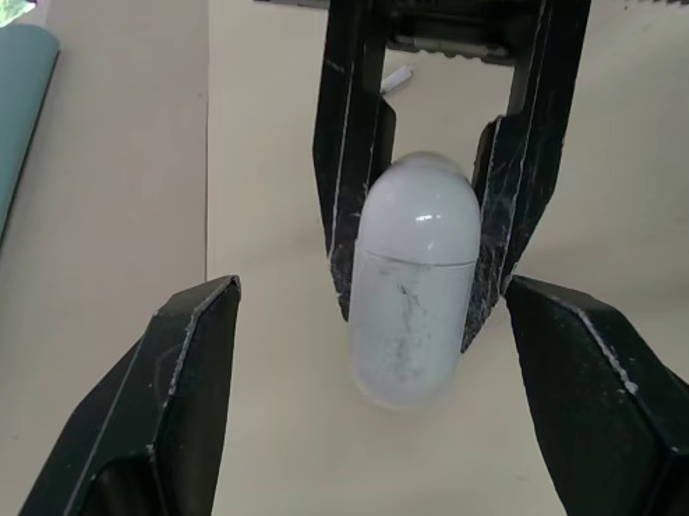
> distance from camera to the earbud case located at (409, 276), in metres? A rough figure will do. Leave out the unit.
0.10
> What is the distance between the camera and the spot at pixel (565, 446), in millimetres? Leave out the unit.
77
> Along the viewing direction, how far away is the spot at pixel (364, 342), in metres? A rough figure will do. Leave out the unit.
0.10
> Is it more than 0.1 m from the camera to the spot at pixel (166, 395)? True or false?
false
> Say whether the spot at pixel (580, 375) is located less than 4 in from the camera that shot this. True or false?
true
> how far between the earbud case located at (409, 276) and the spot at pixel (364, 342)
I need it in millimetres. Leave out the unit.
17
